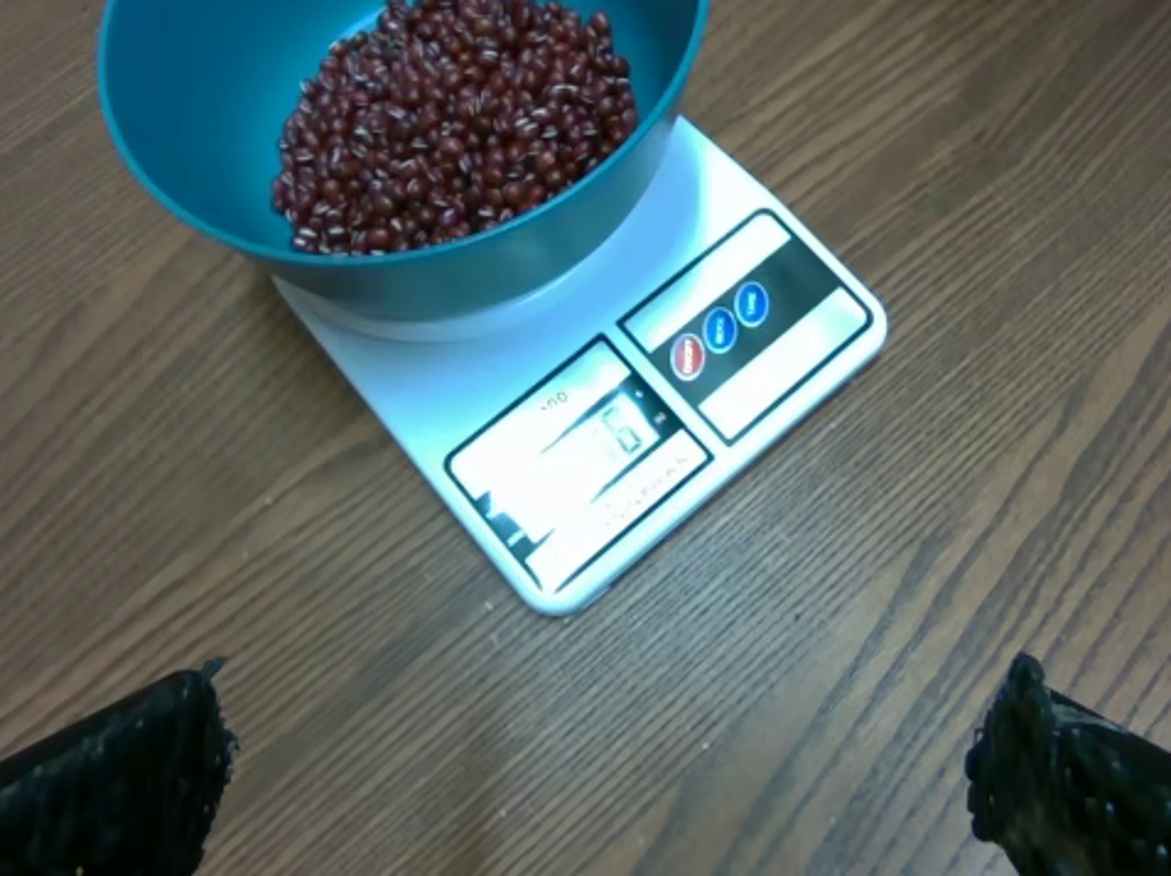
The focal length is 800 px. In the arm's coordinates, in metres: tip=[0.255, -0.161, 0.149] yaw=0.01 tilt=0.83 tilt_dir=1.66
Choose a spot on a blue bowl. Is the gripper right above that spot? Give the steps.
Blue bowl: at (207, 52)
Where the gripper would land: (656, 734)
Offset right in the picture ≈ -0.137 m
Offset up in the picture ≈ 0.198 m
Picture right, in the arm's axes = (cos(yaw), sin(yaw)) = (cos(0.01), sin(0.01)) = (1.000, 0.010)
Picture up, in the arm's axes = (-sin(yaw), cos(yaw)) = (-0.010, 1.000)
Move = offset right * picture right + offset up * picture up = -0.137 * (1.000, 0.010) + 0.198 * (-0.010, 1.000) = (-0.139, 0.197) m
Target = tip + move = (0.255, -0.161) + (-0.139, 0.197) = (0.116, 0.036) m
Distance to move = sqrt((-0.139)^2 + 0.197^2) = 0.241 m
Lined up (within 0.02 m)? 0.241 >= 0.02, so no
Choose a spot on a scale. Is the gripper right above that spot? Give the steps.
Scale: at (578, 406)
Where the gripper would land: (656, 734)
Offset right in the picture ≈ -0.024 m
Offset up in the picture ≈ 0.099 m
Picture right, in the arm's axes = (cos(yaw), sin(yaw)) = (cos(0.01), sin(0.01)) = (1.000, 0.010)
Picture up, in the arm's axes = (-sin(yaw), cos(yaw)) = (-0.010, 1.000)
Move = offset right * picture right + offset up * picture up = -0.024 * (1.000, 0.010) + 0.099 * (-0.010, 1.000) = (-0.025, 0.099) m
Target = tip + move = (0.255, -0.161) + (-0.025, 0.099) = (0.230, -0.062) m
Distance to move = sqrt((-0.025)^2 + 0.099^2) = 0.102 m
Lined up (within 0.02 m)? 0.102 >= 0.02, so no
